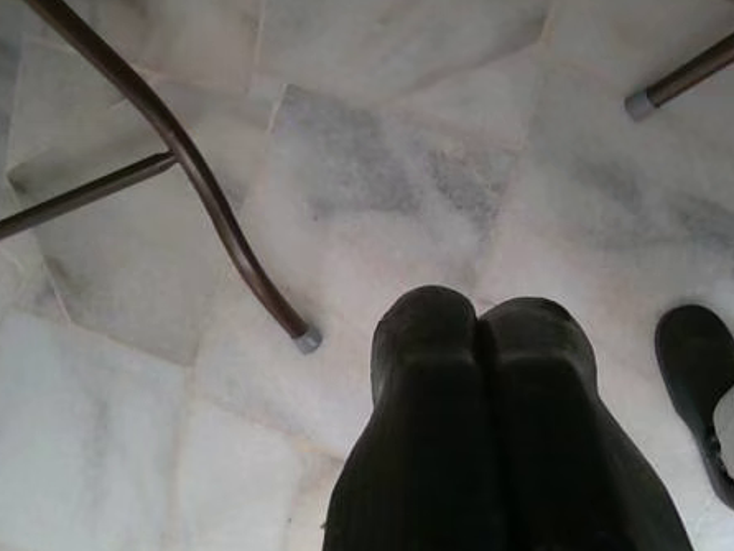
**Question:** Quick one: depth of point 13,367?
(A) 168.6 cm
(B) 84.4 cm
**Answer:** B

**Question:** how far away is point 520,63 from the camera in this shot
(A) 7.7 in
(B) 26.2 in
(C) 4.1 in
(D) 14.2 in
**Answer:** B

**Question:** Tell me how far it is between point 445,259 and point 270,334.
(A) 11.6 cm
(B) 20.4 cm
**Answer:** B

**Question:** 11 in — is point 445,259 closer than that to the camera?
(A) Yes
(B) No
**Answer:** B

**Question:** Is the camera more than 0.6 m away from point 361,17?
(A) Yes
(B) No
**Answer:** A

